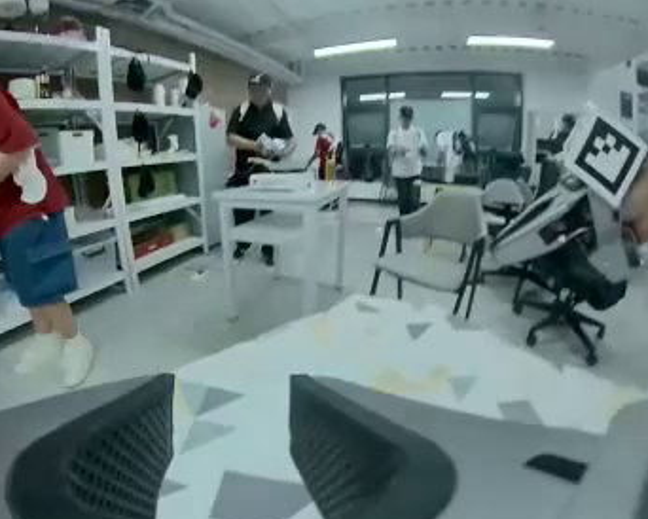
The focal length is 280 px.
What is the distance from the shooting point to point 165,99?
78.18 inches

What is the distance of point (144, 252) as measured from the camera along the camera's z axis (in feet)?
6.741

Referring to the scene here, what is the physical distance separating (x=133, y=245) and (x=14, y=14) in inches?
74.99

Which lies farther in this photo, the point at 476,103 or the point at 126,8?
the point at 476,103

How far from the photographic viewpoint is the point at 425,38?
3.898 meters

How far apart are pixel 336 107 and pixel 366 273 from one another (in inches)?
163.44

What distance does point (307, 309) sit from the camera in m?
1.494

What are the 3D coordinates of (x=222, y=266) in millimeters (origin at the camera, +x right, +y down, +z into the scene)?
(-882, 66, 2414)

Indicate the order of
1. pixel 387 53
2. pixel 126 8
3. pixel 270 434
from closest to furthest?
1. pixel 270 434
2. pixel 126 8
3. pixel 387 53

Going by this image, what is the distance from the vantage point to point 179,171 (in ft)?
8.037

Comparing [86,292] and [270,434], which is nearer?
[270,434]

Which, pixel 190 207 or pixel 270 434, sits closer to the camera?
pixel 270 434

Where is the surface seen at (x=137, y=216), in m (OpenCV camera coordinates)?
(-1.373, -0.320, 1.804)

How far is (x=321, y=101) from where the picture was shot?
208.30 inches

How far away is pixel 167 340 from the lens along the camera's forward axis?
1395 millimetres

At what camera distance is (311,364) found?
0.453 meters

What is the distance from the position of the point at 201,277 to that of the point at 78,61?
1.977 meters

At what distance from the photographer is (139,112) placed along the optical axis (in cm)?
162.3

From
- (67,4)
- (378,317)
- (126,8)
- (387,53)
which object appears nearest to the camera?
(378,317)

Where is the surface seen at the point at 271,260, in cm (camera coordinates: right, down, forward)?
(-47.3, 1.1, 263.1)

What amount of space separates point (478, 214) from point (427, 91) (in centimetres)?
463.0

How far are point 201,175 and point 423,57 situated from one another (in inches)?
182.95

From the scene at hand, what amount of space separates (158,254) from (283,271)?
3.574 feet
